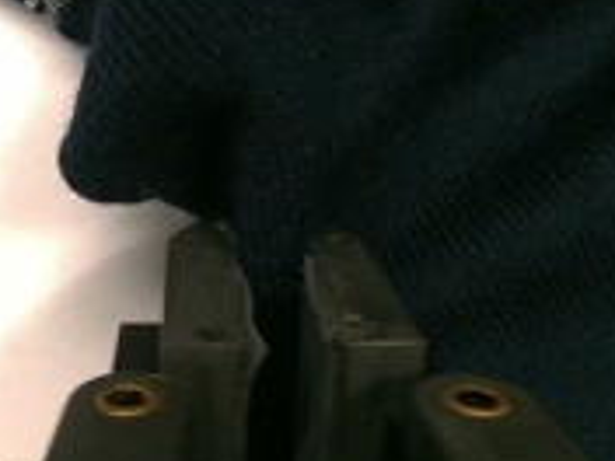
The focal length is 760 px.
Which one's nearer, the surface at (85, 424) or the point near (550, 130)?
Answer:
the surface at (85, 424)
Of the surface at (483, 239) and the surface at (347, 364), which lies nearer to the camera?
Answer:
the surface at (347, 364)
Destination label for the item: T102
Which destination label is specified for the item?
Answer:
Label T102
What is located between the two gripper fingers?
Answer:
A portion of the dark knit fabric is between the two gripper fingers.
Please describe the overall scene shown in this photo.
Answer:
A close-up view shows a dark, ribbed knit fabric filling much of the frame, with a pale surface visible on the left. Two dark gripper fingers extend from the bottom edge, with part of the fabric lying between them. The image is somewhat blurry.
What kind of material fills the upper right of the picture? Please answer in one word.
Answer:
Fabric
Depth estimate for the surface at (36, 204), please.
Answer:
140 millimeters
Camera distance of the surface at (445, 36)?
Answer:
135 millimeters
